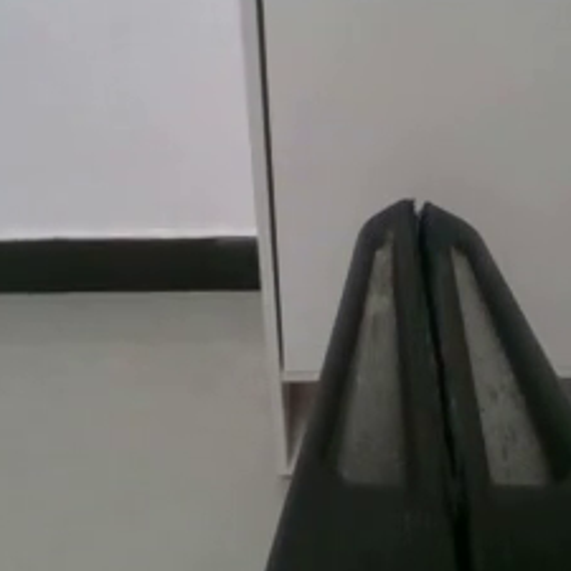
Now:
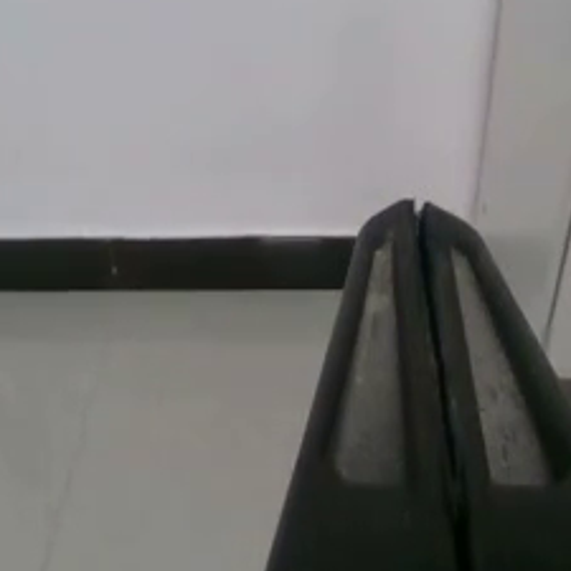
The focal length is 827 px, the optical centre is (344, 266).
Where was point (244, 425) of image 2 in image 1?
[23, 427]
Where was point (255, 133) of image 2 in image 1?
[37, 135]
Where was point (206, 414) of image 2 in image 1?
out of view
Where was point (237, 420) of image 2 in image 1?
[16, 422]
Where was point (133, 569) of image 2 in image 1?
out of view
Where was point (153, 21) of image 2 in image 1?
out of view
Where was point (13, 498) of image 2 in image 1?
out of view
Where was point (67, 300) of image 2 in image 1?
out of view
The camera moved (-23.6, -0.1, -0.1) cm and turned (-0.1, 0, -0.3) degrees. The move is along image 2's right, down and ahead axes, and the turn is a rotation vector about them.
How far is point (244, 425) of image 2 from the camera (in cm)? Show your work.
In image 1: (23, 427)
Lens distortion: small
Without the rotation = (23, 427) rotated by (0.1, 0, 0.3) degrees = (22, 424)
Disparity in x = 22 - 244 = -222 px
Pixels from centre = 22 - 344 = -322 px
Depth = (focal length * move right - pixels from centre * move ahead) / disparity = (827 * (-23.6) - (-322) * (-0.1)) / (-222) = (-19517.2 - 32.2) / (-222) = -19549.4 / (-222) = 88.1 cm
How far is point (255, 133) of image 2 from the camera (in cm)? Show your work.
In image 1: (37, 135)
Lens distortion: small
Without the rotation = (37, 135) rotated by (0.1, 0, 0.3) degrees = (38, 132)
Disparity in x = 38 - 255 = -217 px
Pixels from centre = 38 - 344 = -306 px
Depth = (focal length * move right - pixels from centre * move ahead) / disparity = (827 * (-23.6) - (-306) * (-0.1)) / (-217) = (-19517.2 - 30.6) / (-217) = -19547.8 / (-217) = 90.1 cm
